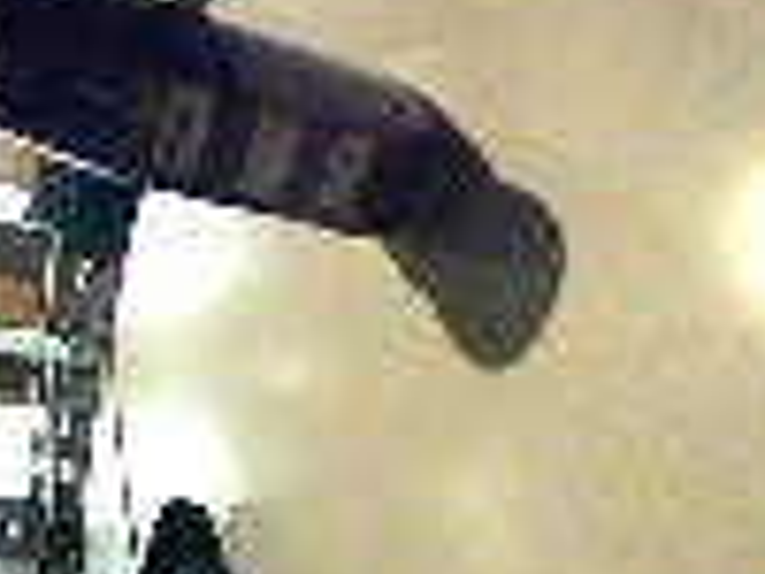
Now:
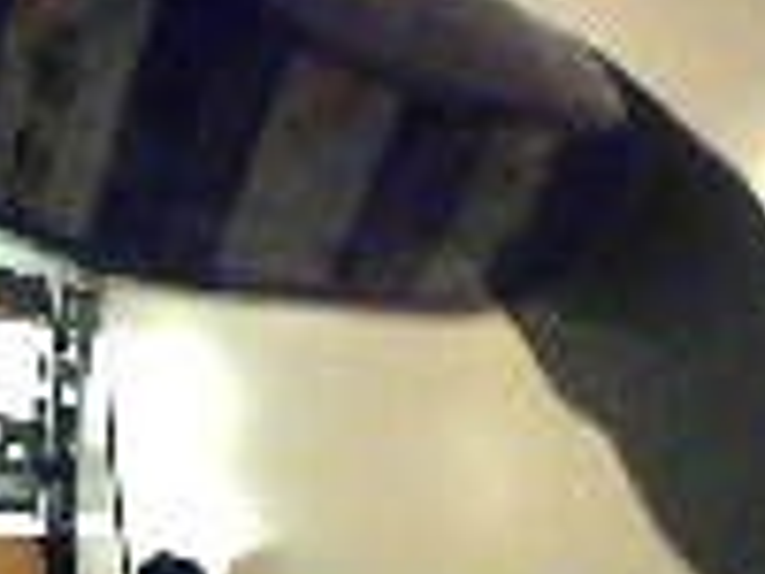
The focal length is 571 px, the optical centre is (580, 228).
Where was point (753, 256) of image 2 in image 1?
[486, 194]
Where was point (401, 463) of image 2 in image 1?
[338, 362]
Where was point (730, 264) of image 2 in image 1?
[477, 200]
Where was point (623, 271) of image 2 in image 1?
[437, 216]
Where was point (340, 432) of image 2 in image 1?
[304, 360]
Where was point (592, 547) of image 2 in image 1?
[427, 367]
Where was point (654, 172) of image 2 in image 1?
[448, 162]
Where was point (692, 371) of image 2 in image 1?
[463, 257]
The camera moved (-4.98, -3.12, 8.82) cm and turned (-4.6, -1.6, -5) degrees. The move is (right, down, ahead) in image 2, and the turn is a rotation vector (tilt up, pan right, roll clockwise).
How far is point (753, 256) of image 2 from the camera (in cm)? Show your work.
In image 1: (486, 194)
Lens distortion: small
With the camera's turn undone = (486, 194) rotated by (4.6, 1.6, 5) degrees = (507, 141)
Parallax in x = 507 - 753 = -246 px
Pixels from centre = 507 - 580 = -73 px
Depth = (focal length * move right - pixels from centre * move ahead) / parallax = (571 * (-4.98) - (-73) * 8.82) / (-246) = (-2843.58 - (-643.86)) / (-246) = -2199.72 / (-246) = 8.9 cm
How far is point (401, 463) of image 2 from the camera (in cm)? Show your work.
In image 1: (338, 362)
Lens distortion: too large to triangulate
Estimated depth: about 13.5 cm
